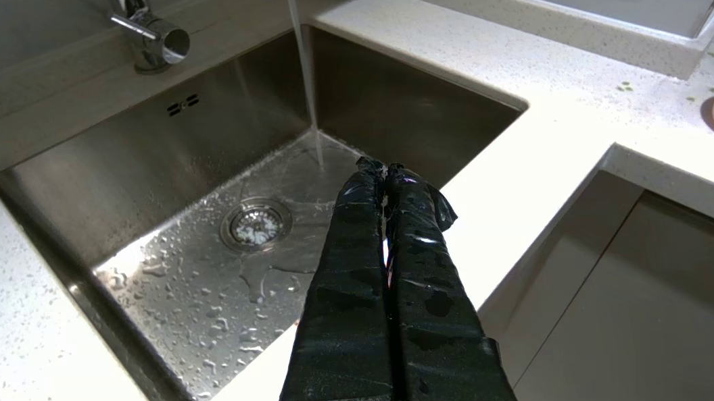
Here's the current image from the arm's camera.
(1) Estimate the offset from the camera to the drain in millimetres, expressed along x right, y up, z backward.
Solution: (-131, -10, -703)
